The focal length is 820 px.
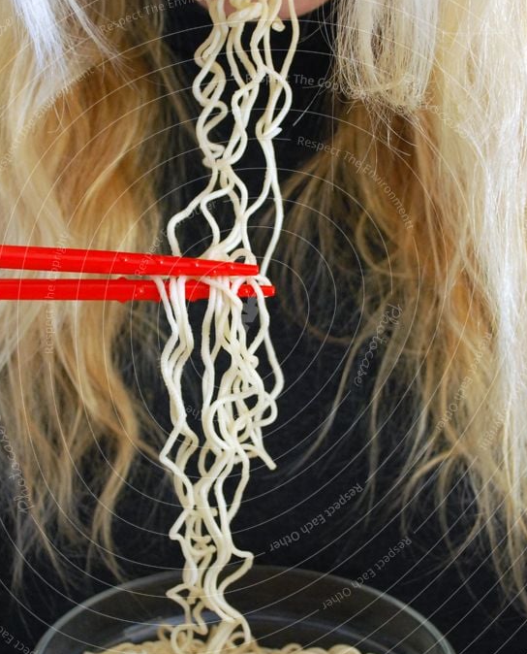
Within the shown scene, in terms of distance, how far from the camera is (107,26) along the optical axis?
54 centimetres

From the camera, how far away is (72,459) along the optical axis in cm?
58

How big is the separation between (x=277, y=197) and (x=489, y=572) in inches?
12.8

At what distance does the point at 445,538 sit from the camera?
1.98 feet

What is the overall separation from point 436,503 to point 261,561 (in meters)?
0.13

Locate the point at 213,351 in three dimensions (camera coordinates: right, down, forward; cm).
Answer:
(-3, 1, 49)

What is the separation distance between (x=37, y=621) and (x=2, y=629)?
0.02m

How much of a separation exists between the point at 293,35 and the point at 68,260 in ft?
0.65

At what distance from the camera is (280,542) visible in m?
0.58

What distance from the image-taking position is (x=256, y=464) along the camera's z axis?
1.89ft

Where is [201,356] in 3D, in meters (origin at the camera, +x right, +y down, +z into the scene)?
(-0.04, 0.02, 0.56)

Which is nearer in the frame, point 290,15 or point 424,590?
point 290,15

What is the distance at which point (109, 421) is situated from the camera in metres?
0.59

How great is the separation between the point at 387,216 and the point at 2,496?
1.10 feet

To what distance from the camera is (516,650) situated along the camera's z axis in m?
0.59

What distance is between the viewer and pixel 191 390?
565mm

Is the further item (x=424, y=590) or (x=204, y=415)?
(x=424, y=590)

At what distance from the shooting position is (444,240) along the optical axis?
55cm

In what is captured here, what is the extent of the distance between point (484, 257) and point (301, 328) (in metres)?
0.13

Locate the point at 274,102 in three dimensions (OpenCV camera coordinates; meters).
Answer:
(0.01, -0.13, 0.49)
